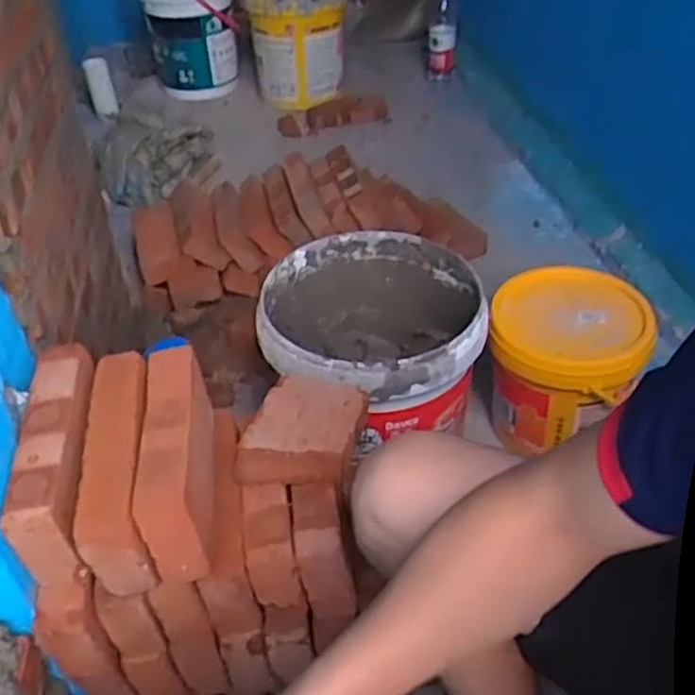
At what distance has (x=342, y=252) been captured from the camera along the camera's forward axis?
1.145 meters

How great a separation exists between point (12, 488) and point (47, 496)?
3.9 centimetres

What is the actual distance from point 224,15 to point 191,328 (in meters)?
1.284

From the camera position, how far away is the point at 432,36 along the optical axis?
2.414 m

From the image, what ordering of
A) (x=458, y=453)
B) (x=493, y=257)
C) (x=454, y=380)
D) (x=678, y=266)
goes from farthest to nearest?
(x=493, y=257) > (x=678, y=266) > (x=454, y=380) > (x=458, y=453)

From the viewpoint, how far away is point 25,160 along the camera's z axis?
0.859m

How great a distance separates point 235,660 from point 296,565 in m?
0.155

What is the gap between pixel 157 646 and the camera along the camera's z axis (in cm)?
73.0

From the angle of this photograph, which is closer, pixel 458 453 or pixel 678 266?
pixel 458 453

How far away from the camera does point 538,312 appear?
1135mm

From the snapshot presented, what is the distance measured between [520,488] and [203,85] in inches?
85.50

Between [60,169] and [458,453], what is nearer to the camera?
[458,453]

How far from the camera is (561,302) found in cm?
115.5

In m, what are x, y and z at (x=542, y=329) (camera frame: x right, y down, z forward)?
(0.288, -0.027, 1.091)

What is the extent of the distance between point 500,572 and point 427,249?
0.699 m

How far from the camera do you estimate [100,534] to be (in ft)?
2.029

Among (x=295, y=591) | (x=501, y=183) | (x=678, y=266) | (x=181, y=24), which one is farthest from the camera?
(x=181, y=24)

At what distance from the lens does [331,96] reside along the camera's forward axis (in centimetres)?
230.8

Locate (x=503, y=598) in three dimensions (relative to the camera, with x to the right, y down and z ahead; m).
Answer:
(0.101, 0.163, 0.478)

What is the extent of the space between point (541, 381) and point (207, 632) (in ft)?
1.936

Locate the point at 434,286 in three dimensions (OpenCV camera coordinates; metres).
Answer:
(0.138, -0.096, 1.167)

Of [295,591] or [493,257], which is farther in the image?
[493,257]

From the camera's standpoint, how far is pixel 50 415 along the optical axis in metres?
0.695
